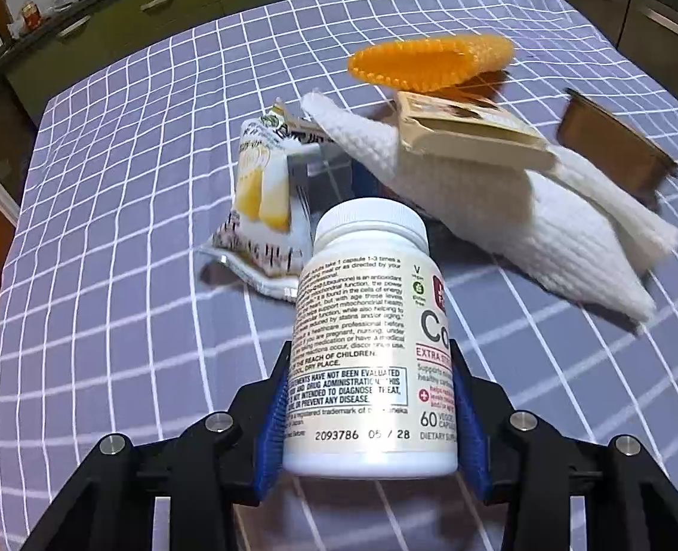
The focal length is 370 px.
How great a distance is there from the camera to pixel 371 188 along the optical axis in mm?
173

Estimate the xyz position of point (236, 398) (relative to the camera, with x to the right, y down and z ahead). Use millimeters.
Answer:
(-26, 31, 86)

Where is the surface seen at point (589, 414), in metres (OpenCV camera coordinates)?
(0.095, 0.055, 0.110)

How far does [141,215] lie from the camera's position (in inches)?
7.68

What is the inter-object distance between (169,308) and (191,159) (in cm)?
10.7

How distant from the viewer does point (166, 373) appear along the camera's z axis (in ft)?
0.47

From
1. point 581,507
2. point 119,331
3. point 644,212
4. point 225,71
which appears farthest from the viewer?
point 225,71

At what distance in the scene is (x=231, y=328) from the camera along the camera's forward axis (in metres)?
0.15

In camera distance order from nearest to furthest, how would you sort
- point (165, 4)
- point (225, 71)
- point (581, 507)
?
point (581, 507) < point (225, 71) < point (165, 4)

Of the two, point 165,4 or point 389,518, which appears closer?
point 389,518

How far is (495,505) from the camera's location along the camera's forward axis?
0.10 m

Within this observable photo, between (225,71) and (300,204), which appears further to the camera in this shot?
(225,71)

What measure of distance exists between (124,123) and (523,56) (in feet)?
1.16

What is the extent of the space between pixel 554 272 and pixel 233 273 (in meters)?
0.14

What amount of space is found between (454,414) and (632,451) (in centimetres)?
4.6

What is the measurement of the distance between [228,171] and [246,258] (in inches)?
3.15

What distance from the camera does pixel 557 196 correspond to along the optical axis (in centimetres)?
13.2

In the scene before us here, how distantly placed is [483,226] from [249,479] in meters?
0.12

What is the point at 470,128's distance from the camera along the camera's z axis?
121mm

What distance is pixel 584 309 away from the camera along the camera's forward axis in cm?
13.2

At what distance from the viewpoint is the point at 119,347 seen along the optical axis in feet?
0.49

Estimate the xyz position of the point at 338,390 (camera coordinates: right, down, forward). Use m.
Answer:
(0.000, 0.025, 0.079)

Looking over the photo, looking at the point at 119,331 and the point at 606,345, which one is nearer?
the point at 606,345
